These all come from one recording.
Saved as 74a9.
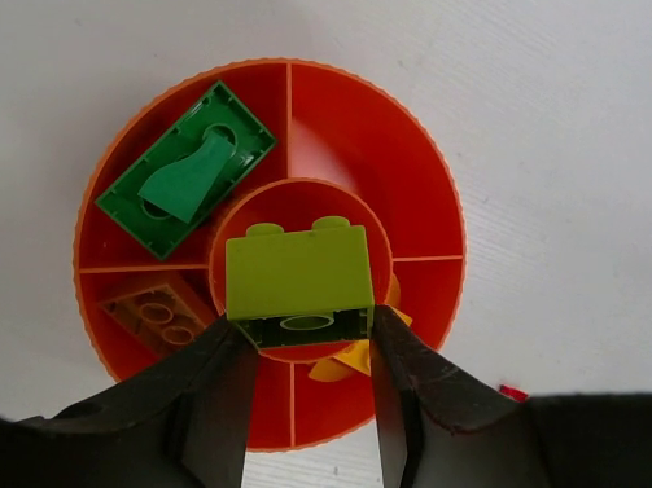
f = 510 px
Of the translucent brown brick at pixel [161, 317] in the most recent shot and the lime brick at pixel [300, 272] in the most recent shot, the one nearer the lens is the lime brick.
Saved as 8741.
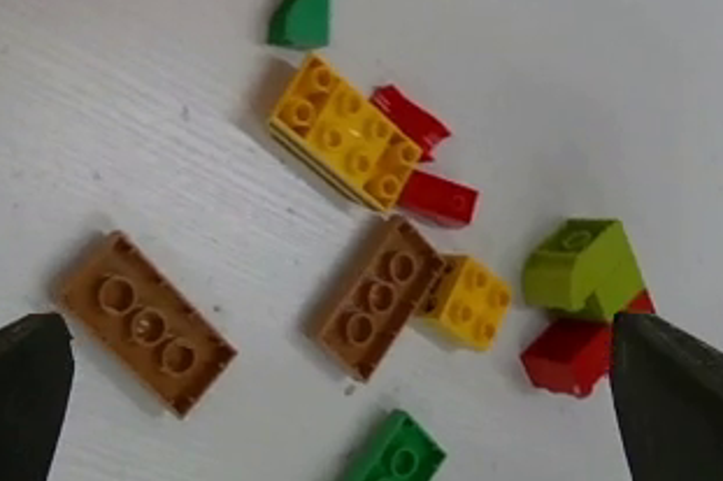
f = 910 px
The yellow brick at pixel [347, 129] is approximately 0.035 m in width.
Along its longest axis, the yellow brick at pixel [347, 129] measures 0.061 m.
